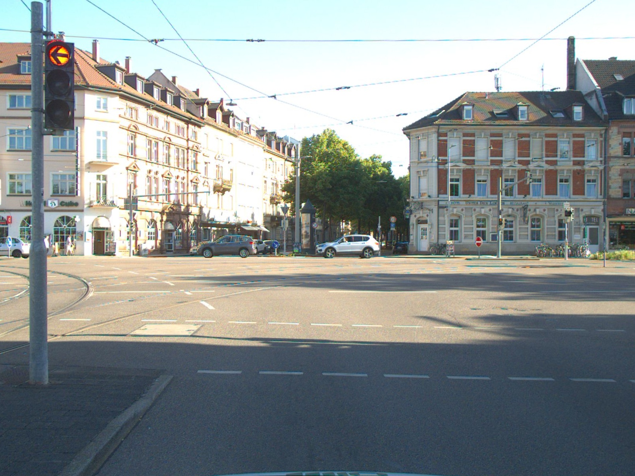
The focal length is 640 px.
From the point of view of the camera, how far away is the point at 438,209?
58.1 meters

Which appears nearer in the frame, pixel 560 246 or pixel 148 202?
pixel 560 246

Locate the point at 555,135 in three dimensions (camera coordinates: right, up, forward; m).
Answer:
(21.61, 8.86, 58.60)

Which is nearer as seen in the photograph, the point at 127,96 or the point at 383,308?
the point at 383,308

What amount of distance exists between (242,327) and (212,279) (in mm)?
10041

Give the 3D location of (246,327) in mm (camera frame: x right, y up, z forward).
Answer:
(-1129, -1355, 10172)

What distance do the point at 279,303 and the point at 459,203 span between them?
46594 millimetres

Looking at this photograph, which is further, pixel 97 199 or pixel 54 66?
pixel 97 199

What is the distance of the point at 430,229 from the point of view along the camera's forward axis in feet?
191

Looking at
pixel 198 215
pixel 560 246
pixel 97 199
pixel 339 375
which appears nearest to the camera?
pixel 339 375

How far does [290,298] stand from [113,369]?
8.04 m

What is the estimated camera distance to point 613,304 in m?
14.7

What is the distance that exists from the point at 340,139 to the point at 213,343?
2467 inches

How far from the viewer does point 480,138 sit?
5843cm

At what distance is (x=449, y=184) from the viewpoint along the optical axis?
64195mm

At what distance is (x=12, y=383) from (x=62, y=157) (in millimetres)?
54860

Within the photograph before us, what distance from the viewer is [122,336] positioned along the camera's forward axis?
29.1 feet

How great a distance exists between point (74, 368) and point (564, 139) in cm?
5852

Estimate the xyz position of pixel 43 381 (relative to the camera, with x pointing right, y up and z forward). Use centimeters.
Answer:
(-260, -130, 603)

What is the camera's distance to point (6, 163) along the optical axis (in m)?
56.4

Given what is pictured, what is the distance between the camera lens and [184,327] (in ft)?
32.7

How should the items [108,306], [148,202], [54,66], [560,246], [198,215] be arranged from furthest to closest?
[198,215] > [148,202] > [560,246] > [108,306] > [54,66]

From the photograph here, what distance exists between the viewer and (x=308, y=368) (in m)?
7.29
